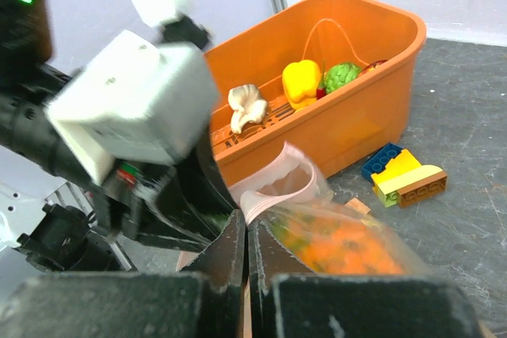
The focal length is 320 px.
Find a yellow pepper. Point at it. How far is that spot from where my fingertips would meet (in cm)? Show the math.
Where the fingertips would meet: at (247, 216), depth ≈ 15.0 cm
Yellow pepper: at (301, 72), depth ≈ 55.6 cm
Forward = object depth − fingertip depth = 55.6 − 15.0 = 40.6 cm
Right of the fingertips ≈ 9.0 cm
Down from the fingertips ≈ -20.2 cm
Distance = √(forward² + right² + down²) = √(40.6² + 9.0² + (-20.2)²) = 46.2 cm
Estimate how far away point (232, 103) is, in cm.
58.0
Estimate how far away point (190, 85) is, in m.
0.117
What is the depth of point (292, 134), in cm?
37.8
